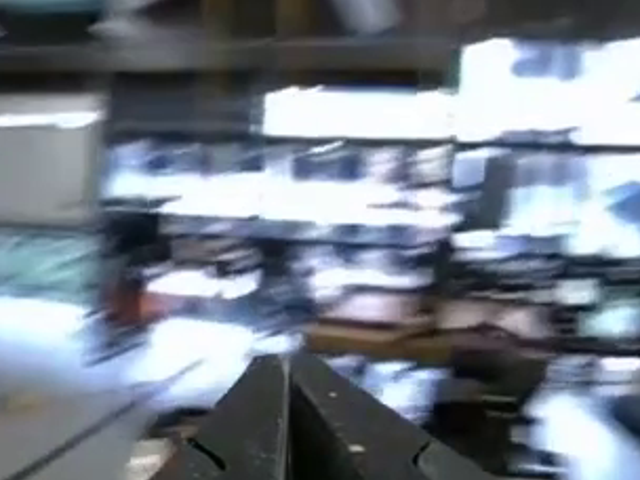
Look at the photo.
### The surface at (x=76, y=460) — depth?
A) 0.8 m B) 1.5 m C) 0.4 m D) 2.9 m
D) 2.9 m

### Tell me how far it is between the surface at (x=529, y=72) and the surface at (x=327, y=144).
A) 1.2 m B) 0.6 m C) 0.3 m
A) 1.2 m

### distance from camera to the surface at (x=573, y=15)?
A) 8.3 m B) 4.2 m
B) 4.2 m

